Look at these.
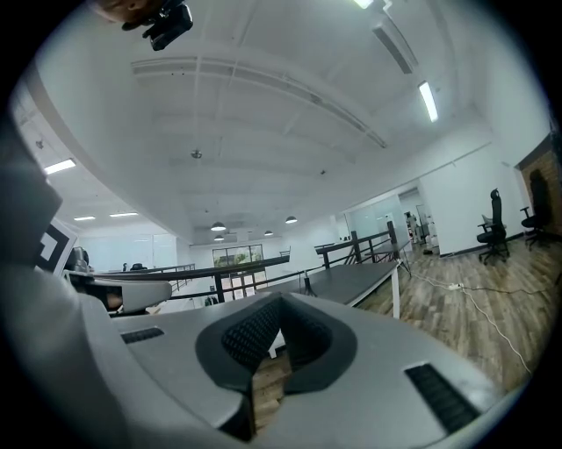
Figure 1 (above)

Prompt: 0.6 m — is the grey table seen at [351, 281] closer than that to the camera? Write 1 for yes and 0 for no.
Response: 0

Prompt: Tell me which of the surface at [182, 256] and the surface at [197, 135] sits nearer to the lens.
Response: The surface at [197, 135] sits closer.

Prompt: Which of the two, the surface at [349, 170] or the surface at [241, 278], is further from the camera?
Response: Looks like the surface at [241, 278].

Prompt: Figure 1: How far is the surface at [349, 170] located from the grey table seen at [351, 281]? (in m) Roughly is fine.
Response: About 4.5 m, straight-line.

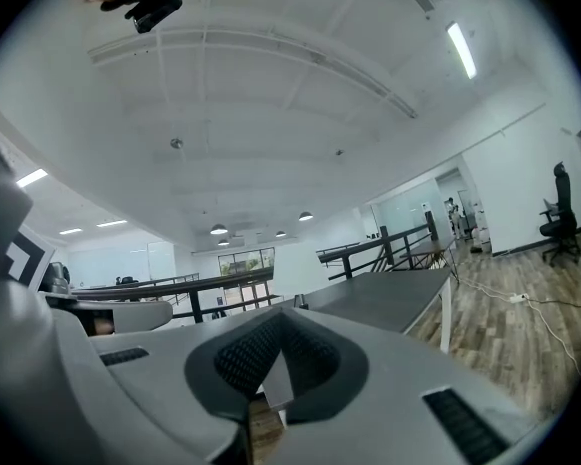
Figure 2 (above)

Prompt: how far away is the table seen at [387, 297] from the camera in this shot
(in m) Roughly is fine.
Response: Maybe 0.7 m.

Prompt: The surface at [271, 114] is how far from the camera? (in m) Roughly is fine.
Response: I'd say 2.4 m.

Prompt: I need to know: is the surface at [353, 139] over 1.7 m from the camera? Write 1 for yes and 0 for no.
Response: 1

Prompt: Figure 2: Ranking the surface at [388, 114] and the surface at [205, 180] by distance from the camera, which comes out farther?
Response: My answer is the surface at [205, 180].

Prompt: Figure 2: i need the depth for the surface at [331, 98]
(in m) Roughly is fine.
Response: The camera is 2.2 m from the surface at [331, 98].

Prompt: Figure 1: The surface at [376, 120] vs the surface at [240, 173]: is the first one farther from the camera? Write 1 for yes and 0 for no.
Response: 0

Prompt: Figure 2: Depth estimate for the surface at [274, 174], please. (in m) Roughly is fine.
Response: About 4.4 m from the camera.

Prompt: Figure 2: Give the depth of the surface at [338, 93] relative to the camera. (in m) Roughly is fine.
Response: It's roughly 2.1 m from the lens.

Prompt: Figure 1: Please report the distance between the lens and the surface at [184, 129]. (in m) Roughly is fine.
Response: Close to 2.0 m.

